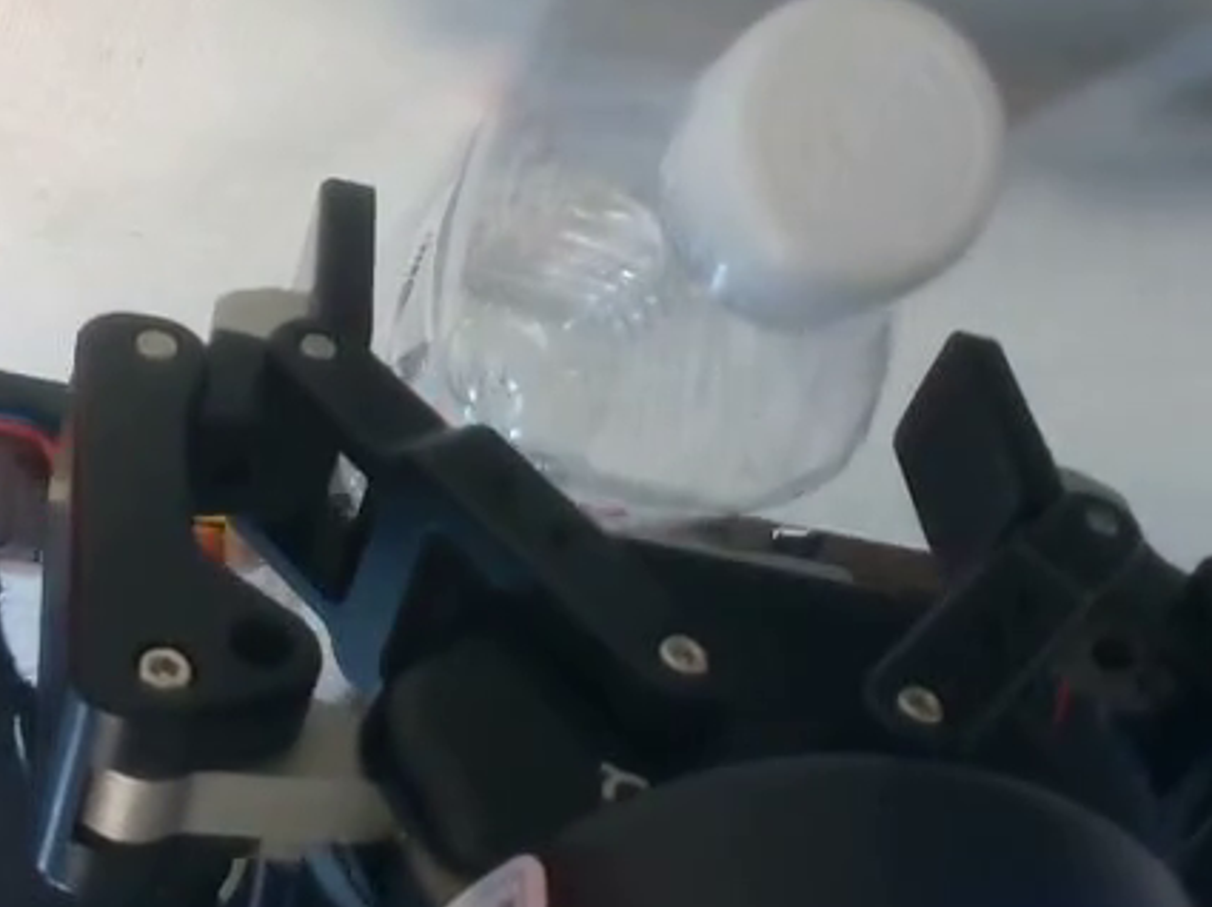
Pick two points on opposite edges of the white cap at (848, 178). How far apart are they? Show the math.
Physical size ~ 3.2 cm
Edge pixels: (749, 28), (919, 284)
Apparent size = sqrt((919 - 749)**2 + (284 - 28)**2) = 307 px
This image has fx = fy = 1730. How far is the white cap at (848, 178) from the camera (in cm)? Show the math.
Distance from the camera = focal length * physical size / apparent size = 1730 * 3.2 / 307 = 18.0 cm
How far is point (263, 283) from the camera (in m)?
0.439
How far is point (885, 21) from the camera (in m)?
0.179
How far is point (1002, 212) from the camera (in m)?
0.290
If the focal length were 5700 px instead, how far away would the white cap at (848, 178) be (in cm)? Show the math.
Distance from the camera = focal length * physical size / apparent size = 5700 * 3.2 / 307 = 59.4 cm
